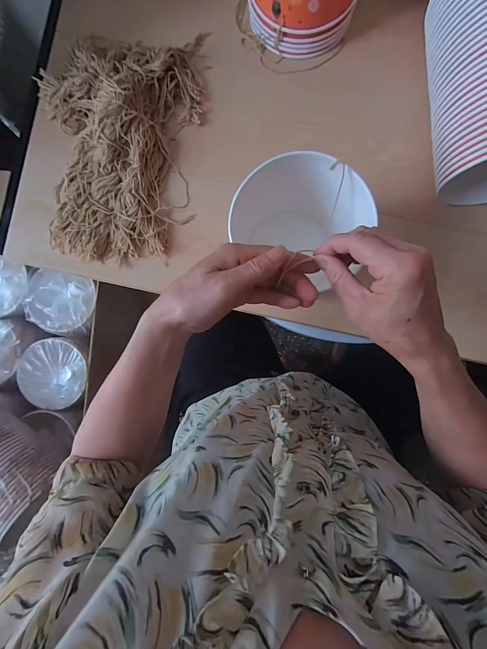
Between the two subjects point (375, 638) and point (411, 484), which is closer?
point (375, 638)

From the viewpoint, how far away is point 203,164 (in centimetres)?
47.3

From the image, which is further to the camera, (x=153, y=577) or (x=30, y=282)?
(x=30, y=282)

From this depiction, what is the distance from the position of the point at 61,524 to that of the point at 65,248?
0.392m

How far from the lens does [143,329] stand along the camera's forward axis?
0.276m

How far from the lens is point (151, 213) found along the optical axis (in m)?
0.459

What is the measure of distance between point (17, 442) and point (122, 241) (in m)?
0.453

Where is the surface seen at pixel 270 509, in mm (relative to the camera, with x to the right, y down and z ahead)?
(21, 144, 228)

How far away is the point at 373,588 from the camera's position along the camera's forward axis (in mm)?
186

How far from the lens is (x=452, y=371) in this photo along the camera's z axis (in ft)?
0.809

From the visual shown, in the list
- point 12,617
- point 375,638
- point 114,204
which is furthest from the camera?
point 114,204

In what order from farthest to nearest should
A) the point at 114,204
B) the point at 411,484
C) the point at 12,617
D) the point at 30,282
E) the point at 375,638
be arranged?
the point at 30,282
the point at 114,204
the point at 411,484
the point at 12,617
the point at 375,638

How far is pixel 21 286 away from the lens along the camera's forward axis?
2.283ft

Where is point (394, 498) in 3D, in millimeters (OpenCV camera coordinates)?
(126, 146, 244)

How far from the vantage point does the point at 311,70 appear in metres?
0.473

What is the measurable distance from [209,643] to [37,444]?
606 mm

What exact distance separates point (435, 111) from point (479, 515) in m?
0.495

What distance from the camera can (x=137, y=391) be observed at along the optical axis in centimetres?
30.4

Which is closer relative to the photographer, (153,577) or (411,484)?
(153,577)

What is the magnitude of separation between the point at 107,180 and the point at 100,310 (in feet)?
1.051

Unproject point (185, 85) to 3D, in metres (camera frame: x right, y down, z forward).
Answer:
(-0.092, -0.383, 0.467)

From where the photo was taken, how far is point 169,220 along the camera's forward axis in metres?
0.470

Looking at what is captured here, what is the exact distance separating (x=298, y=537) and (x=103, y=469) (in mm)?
201
